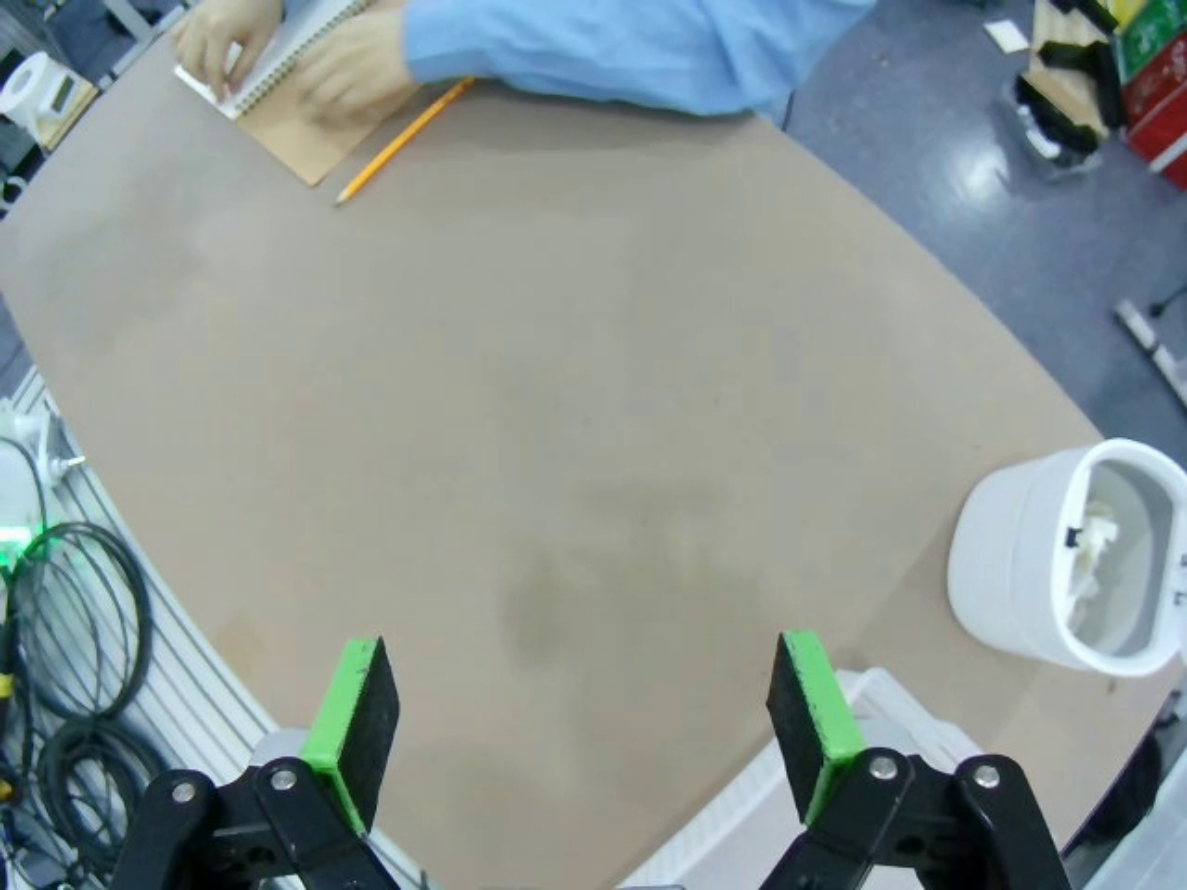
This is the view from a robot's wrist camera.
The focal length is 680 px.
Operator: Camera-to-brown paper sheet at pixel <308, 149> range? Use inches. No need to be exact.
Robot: roughly 20 inches
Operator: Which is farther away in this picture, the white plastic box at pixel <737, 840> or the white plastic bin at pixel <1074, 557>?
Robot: the white plastic box
